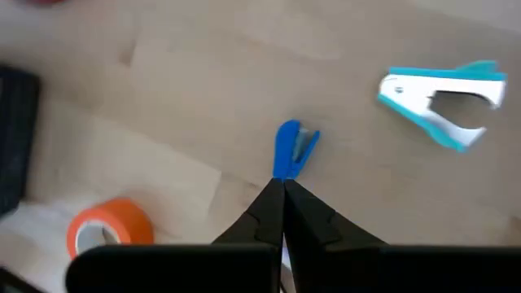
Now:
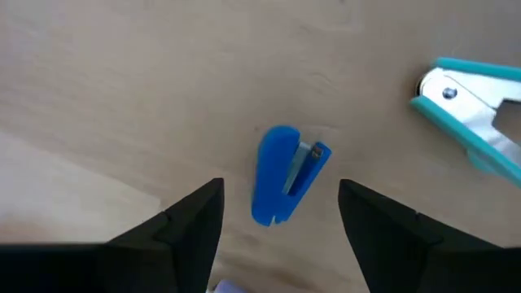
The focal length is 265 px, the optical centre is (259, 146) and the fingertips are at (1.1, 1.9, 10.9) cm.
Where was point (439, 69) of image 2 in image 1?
[391, 75]
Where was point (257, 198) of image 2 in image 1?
[276, 166]
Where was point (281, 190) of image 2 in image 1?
[289, 159]
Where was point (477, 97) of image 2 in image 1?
[417, 91]
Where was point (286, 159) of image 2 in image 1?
[292, 138]
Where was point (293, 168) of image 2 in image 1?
[295, 145]
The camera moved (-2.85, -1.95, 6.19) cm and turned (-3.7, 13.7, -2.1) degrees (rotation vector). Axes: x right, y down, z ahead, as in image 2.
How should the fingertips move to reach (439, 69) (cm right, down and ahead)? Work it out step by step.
In image 1: (391, 75)
Lens distortion: small
Without the rotation = (391, 75) rotated by (3.7, -13.7, 2.1) degrees = (323, 67)
Shift in x = 323 - 439 = -116 px
Pixels from centre = 323 - 259 = 64 px
Depth = (focal length · move right - pixels from centre · move ahead) / shift = (265 · (-2.85) - 64 · 6.19) / (-116) = (-755.25 - 396.16) / (-116) = -1151.41 / (-116) = 9.9 cm
Right of the camera = (x - centre x) · depth / focal length = (439 - 259) · 9.9 / 265 = 6.7 cm
Down from the camera = (y - centre y) · depth / focal length = (69 - 146) · 9.9 / 265 = -2.9 cm
From the fingertips = (right, down, depth) - fingertips = (6.7, -2.9, 9.9) - (1.1, 1.9, 10.9) = (5.6, -4.8, -1.0) cm
Between the fingers? no
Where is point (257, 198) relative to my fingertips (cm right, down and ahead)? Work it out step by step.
In image 1: (276, 166)
Lens distortion: small
Without the rotation = (276, 166) rotated by (3.7, -13.7, 2.1) degrees = (212, 148)
Shift in y = 148 - 198 = -50 px
Pixels from centre = 148 - 146 = 2 px
Depth = (focal length · move down - pixels from centre · move ahead) / shift = (265 · (-1.95) - 2 · 6.19) / (-50) = (-516.75 - 12.38) / (-50) = -529.13 / (-50) = 10.6 cm
Right of the camera = (x - centre x) · depth / focal length = (257 - 259) · 10.6 / 265 = -0.1 cm
Down from the camera = (y - centre y) · depth / focal length = (198 - 146) · 10.6 / 265 = 2.1 cm
From the fingertips = (right, down, depth) - fingertips = (-0.1, 2.1, 10.6) - (1.1, 1.9, 10.9) = (-1.2, 0.2, -0.3) cm
Between the fingers? yes
